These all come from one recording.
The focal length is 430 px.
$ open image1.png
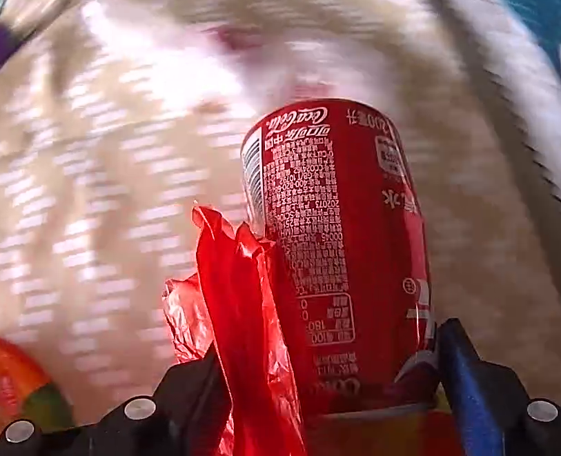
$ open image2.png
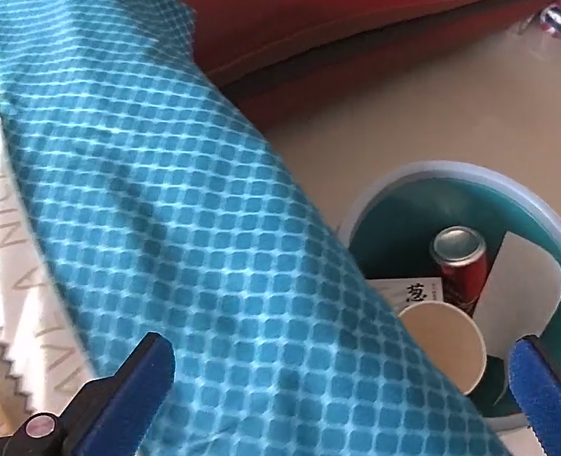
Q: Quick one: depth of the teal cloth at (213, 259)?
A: about 21.6 centimetres
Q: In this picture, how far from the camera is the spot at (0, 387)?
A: about 16.8 centimetres
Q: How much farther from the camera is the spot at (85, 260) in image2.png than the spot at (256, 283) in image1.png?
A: 10.9 centimetres
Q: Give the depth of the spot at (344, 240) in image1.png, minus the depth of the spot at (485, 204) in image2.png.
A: -25.6 centimetres
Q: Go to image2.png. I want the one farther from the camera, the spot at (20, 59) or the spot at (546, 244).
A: the spot at (546, 244)
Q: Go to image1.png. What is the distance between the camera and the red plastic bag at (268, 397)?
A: about 9.5 centimetres
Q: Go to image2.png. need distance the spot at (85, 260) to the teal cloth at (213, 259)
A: about 7.1 centimetres
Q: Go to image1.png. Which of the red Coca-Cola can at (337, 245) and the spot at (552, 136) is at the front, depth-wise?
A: the red Coca-Cola can at (337, 245)
